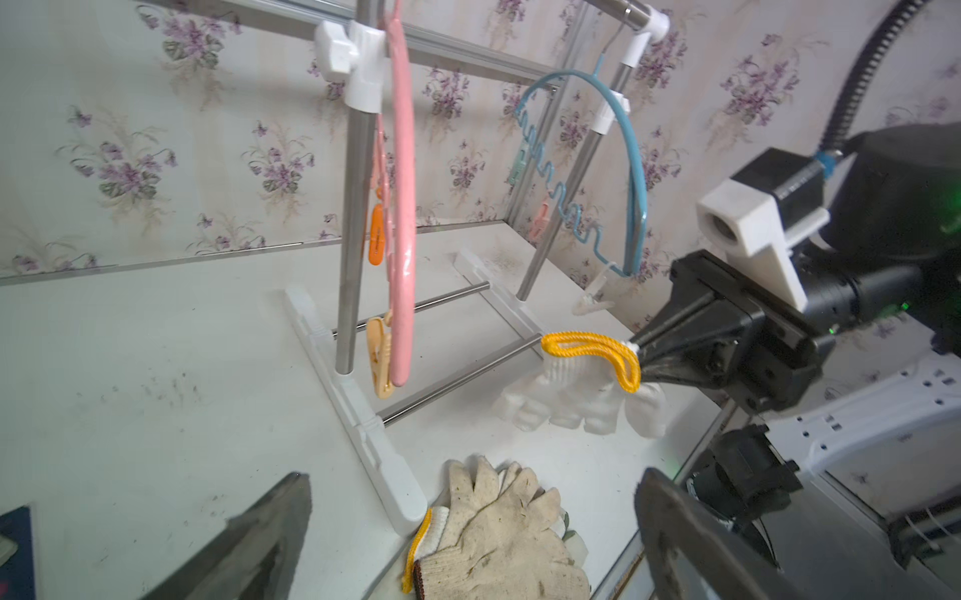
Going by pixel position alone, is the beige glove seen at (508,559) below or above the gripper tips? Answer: below
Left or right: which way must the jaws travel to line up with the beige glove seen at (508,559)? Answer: right
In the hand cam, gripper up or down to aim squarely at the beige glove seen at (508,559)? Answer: down
